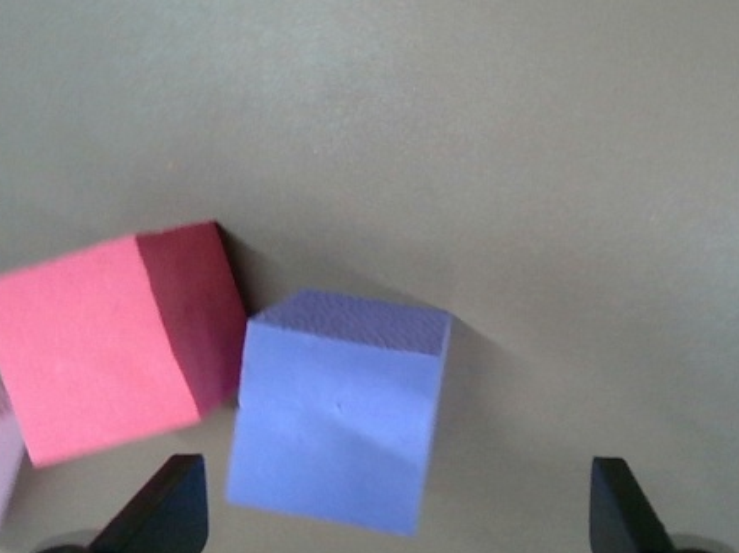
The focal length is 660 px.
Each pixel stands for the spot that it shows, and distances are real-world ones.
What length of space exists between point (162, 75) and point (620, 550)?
224mm

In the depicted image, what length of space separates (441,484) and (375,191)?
12.0 cm

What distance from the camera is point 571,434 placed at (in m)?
0.252

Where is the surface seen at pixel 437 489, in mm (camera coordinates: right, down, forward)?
(28, 86, 265)

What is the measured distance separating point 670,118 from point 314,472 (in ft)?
0.569

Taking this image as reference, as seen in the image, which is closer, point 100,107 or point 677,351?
point 677,351

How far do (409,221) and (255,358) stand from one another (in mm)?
80

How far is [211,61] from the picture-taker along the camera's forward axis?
0.824 ft

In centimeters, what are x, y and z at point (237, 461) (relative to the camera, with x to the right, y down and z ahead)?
(-4.1, 5.7, 21.2)

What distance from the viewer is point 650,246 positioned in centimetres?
23.5

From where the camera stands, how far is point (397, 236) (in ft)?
0.823

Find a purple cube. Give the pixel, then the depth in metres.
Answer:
(338, 410), 0.203 metres

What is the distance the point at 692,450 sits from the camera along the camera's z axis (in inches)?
9.63

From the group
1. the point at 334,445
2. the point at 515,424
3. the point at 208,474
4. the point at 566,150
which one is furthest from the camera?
the point at 208,474

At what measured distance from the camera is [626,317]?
9.47 inches

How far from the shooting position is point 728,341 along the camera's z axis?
235 millimetres

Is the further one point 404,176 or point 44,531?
point 44,531

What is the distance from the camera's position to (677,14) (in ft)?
0.718
